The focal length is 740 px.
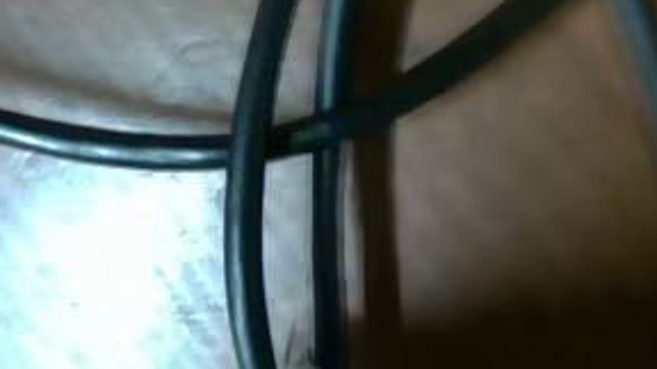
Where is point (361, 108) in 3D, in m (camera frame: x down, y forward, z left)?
(-0.010, 0.098, -0.004)

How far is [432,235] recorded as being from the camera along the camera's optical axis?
10.3cm

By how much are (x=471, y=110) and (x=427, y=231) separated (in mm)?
17

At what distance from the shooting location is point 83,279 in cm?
11.6

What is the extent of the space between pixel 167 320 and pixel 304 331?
0.02 meters

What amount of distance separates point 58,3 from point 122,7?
0.01 meters

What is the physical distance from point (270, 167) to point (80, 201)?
0.03 meters

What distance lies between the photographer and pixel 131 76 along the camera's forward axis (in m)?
0.11

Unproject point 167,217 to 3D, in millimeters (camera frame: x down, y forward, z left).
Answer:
(5, 111, 24)

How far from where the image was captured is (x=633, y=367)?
100 mm

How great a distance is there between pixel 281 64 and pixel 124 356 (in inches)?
2.08

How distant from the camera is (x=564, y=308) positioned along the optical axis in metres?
0.10

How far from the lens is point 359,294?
0.11 metres

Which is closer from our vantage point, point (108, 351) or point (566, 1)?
point (566, 1)

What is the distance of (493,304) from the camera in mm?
102

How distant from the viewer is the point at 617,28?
0.310ft

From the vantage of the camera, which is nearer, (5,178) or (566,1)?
(566,1)

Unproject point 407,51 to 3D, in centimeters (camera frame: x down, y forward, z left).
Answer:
(-1.8, 10.0, -1.0)

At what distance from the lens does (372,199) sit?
104 millimetres
